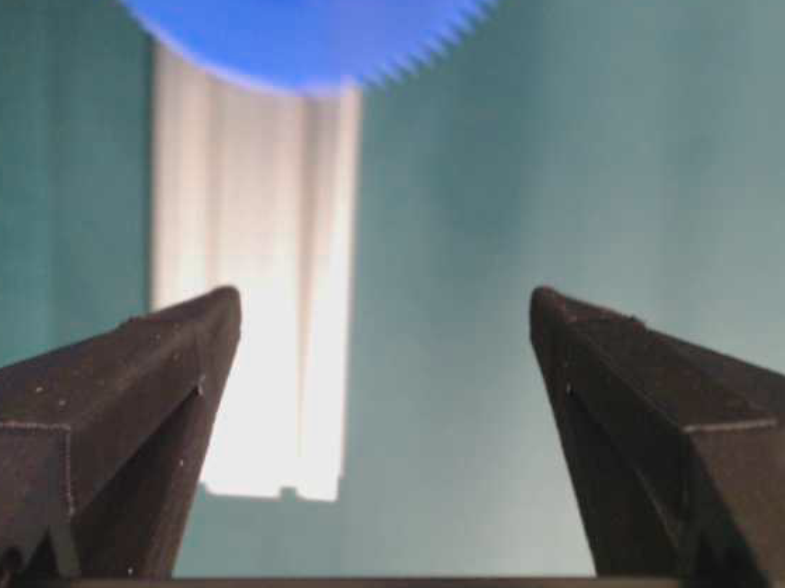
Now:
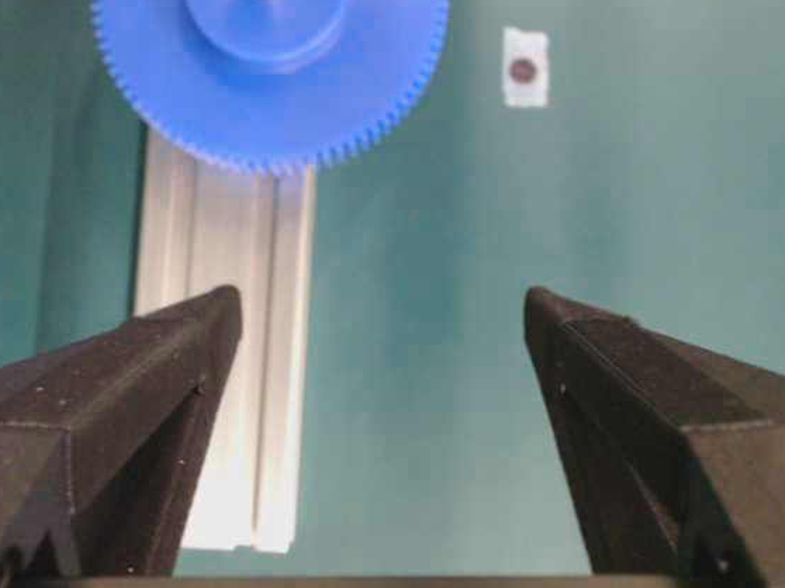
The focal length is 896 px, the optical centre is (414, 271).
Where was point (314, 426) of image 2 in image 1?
[362, 366]
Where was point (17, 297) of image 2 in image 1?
[22, 220]
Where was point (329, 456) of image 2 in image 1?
[379, 398]
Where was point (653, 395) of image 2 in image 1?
on the gripper
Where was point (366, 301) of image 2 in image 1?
[420, 227]
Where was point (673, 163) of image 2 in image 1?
out of view
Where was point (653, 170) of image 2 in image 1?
[773, 69]
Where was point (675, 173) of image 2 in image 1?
out of view
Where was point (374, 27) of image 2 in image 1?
out of view
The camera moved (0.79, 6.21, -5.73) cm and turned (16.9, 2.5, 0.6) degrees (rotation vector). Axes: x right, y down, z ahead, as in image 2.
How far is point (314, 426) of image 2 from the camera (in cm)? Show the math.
Match in image 1: (362, 366)
Lens distortion: small
With the camera's turn undone = (362, 366) rotated by (-16.9, -2.5, -0.6) degrees = (319, 652)
Disparity in y = 652 - 426 = 226 px
Pixels from centre = 652 - 271 = 381 px
Depth = (focal length * move down - pixels from centre * move ahead) / disparity = (896 * 6.21 - 381 * (-5.73)) / 226 = (5564.16 - (-2183.13)) / 226 = 7747.29 / 226 = 34.3 cm
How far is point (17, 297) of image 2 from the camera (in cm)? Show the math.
Match in image 1: (22, 220)
Lens distortion: small
With the camera's turn undone = (22, 220) rotated by (-16.9, -2.5, -0.6) degrees = (-37, 495)
Disparity in y = 495 - 297 = 198 px
Pixels from centre = 495 - 271 = 224 px
Depth = (focal length * move down - pixels from centre * move ahead) / disparity = (896 * 6.21 - 224 * (-5.73)) / 198 = (5564.16 - (-1283.52)) / 198 = 6847.68 / 198 = 34.6 cm
